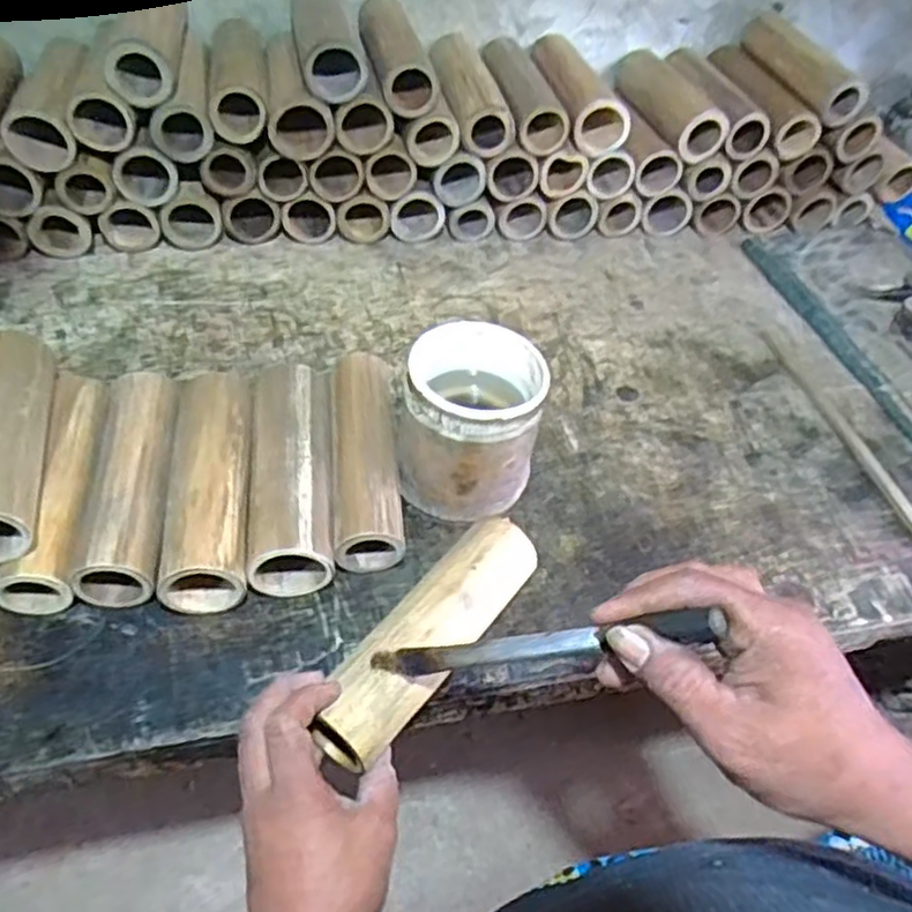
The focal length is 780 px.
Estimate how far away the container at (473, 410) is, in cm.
57.2
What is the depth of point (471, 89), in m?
0.76
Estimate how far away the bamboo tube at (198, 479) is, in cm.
55.9
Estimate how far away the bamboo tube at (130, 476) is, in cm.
56.7
